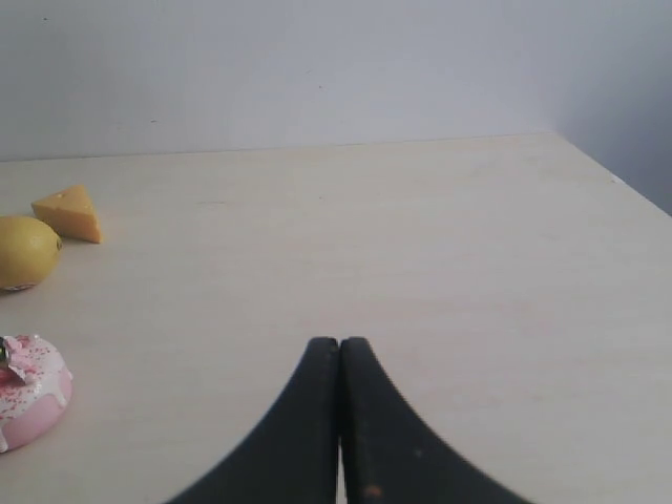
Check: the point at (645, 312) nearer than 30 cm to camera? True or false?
False
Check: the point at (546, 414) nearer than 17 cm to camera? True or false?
False
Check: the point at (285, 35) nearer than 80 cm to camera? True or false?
True
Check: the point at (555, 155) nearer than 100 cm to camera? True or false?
True
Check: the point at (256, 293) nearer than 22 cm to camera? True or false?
False
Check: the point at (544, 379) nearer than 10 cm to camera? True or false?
False
